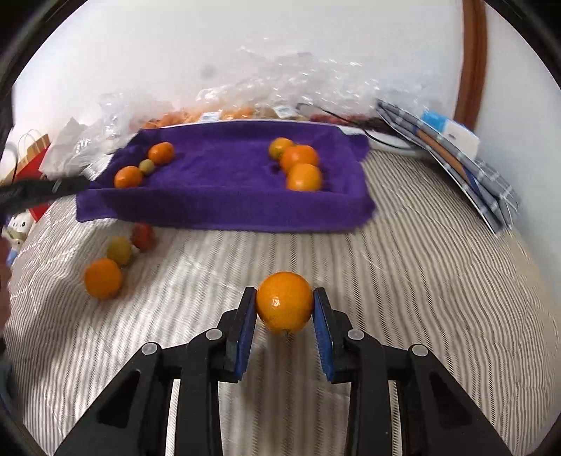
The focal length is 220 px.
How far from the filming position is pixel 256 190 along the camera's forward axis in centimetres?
16.7

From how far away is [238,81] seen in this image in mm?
388

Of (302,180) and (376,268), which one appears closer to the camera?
(376,268)

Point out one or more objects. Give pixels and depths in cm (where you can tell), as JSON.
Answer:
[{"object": "red paper bag", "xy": [33, 154]}, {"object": "small green fruit", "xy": [146, 166], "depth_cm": 24.6}, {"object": "purple towel-lined tray", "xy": [224, 207], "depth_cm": 17.5}]

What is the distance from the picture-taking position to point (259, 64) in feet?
1.205

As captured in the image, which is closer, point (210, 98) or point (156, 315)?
point (156, 315)

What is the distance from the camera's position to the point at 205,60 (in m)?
0.356

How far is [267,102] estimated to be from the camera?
0.385 metres

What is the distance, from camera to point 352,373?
6.5cm

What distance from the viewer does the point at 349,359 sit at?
0.069m

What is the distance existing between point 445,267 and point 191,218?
0.239 meters

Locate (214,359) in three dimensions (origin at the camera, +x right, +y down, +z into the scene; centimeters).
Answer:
(-2.6, 4.5, 6.8)

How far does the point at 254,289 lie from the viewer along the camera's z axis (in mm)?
115

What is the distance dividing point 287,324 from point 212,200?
12.0 cm

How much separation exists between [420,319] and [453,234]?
12.9 cm

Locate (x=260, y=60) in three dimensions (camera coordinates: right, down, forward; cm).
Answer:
(-5.5, -40.2, 36.2)

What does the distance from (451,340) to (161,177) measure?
1.180 feet

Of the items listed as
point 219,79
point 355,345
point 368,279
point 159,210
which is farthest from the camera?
point 219,79
